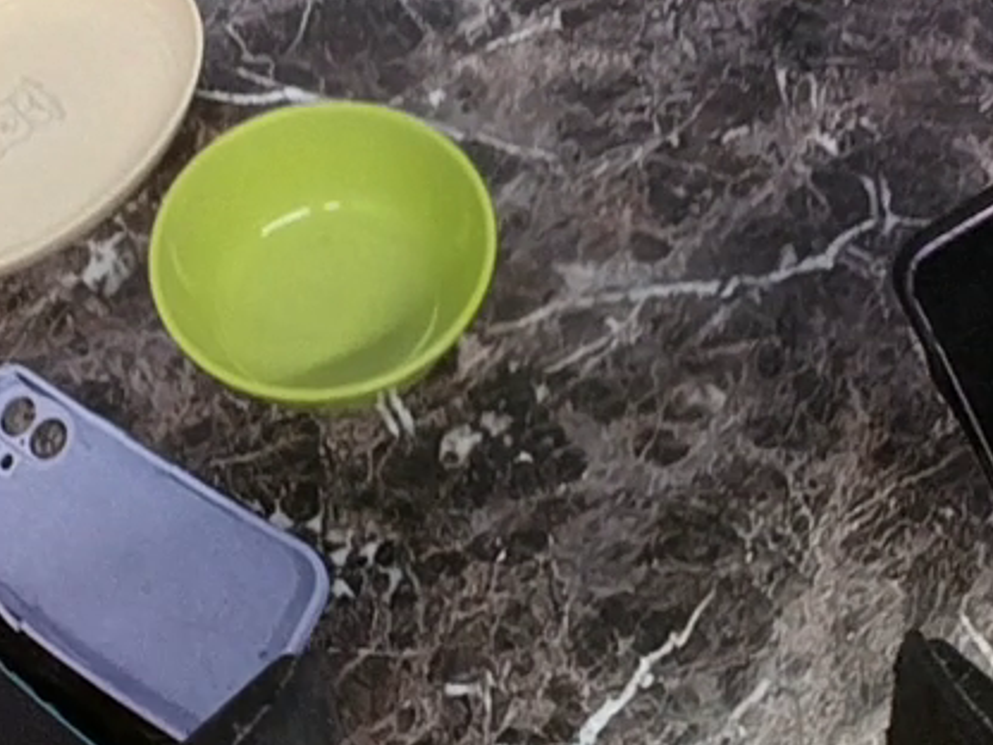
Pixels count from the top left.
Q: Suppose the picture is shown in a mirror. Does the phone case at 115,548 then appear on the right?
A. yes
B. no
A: A
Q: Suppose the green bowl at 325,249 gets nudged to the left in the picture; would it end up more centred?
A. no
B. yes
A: A
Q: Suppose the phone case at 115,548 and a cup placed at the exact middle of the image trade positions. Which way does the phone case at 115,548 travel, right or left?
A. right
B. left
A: A
